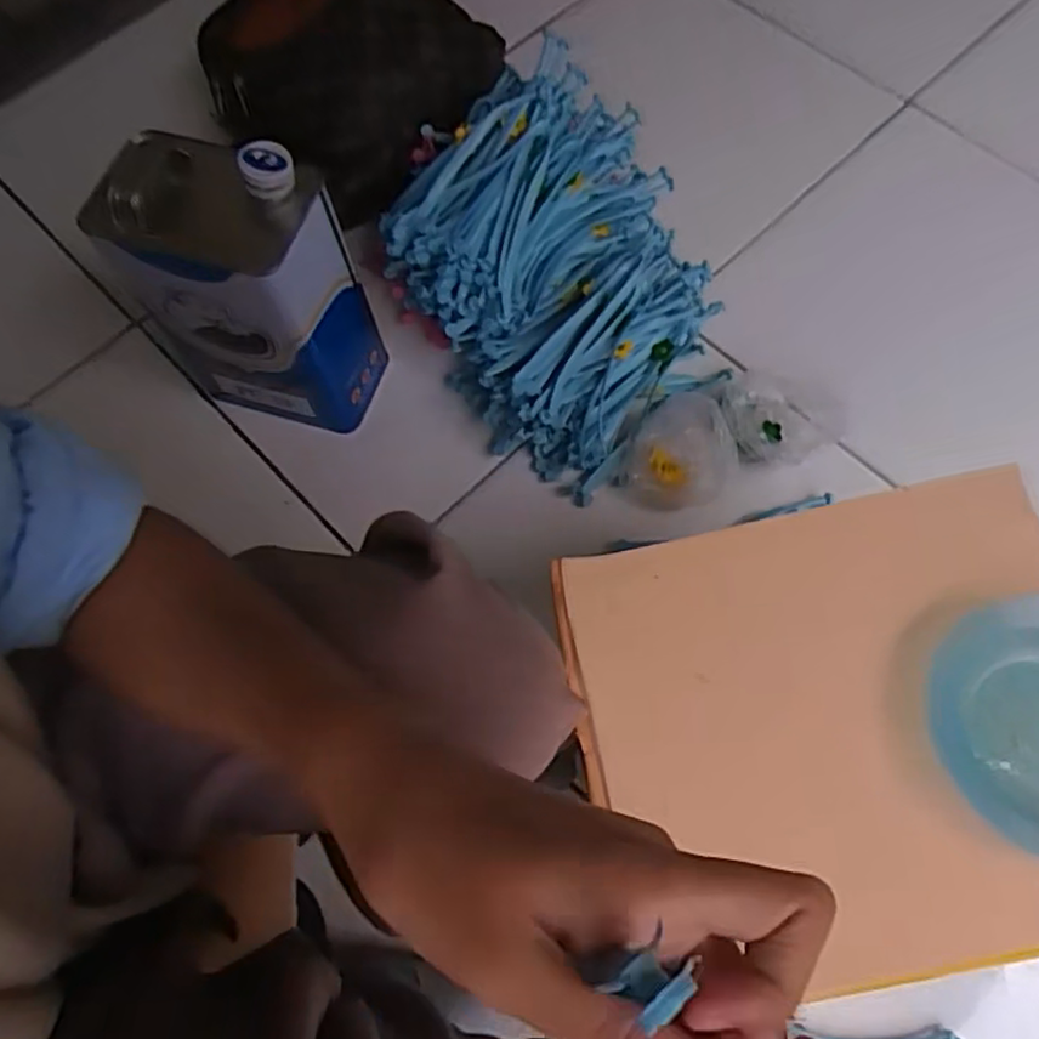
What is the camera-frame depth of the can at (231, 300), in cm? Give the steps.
Edge pixels: (141, 132), (358, 429)
Real size across the line of sight ~ 31.8 cm
Size in the image = sqrt((358 - 141)**2 + (429 - 132)**2) = 368 px
Focal length ~ 810 px
Distance from the camera = focal length * real size / size in the image = 810 * 31.8 / 368 = 70.0 cm
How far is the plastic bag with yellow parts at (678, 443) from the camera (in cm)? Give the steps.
Edge pixels: (680, 392), (680, 509)
Real size across the line of sight ~ 10.7 cm
Size in the image = 509 - 392 = 117 px
Distance from the camera = focal length * real size / size in the image = 810 * 10.7 / 117 = 74.1 cm
